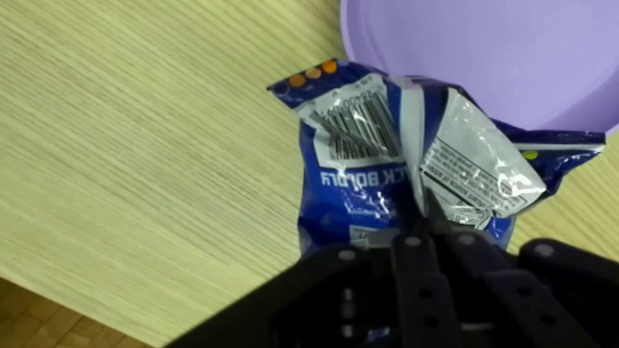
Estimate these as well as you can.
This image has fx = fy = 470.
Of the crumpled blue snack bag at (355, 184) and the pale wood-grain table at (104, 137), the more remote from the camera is the pale wood-grain table.
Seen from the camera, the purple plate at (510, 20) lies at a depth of 10.9 in.
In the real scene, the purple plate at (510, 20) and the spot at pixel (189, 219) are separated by 9.4 in, point to point.
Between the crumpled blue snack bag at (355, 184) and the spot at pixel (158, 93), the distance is 6.8 in.
